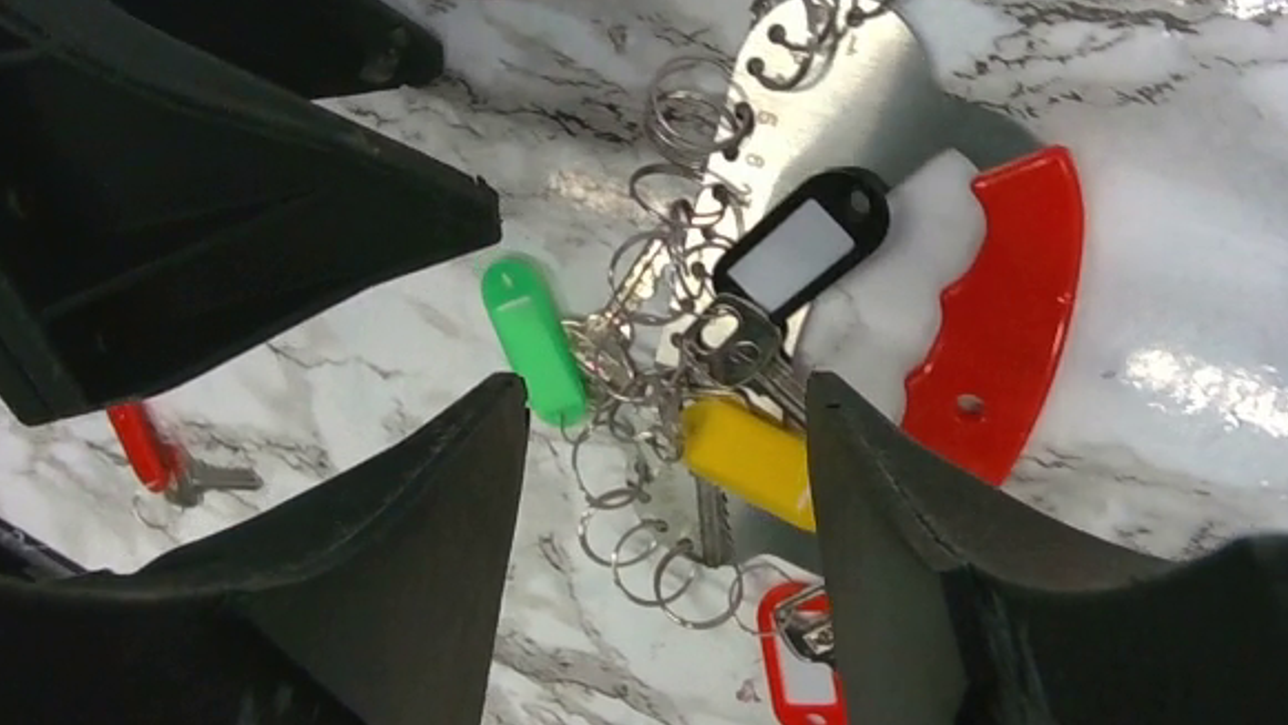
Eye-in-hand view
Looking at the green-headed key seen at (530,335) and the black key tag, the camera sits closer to the black key tag.
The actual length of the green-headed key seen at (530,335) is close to five centimetres.
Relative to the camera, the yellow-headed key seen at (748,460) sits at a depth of twenty-one centimetres.
